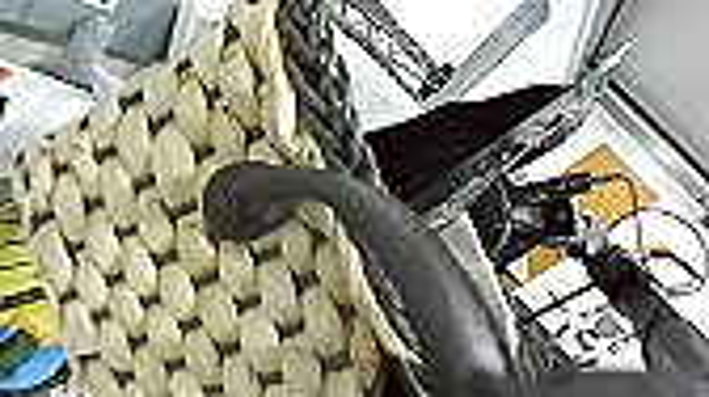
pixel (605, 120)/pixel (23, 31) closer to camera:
Pixel (23, 31).
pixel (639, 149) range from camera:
3.2 m.
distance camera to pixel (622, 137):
3.2 m.
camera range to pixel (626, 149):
3.2 m.
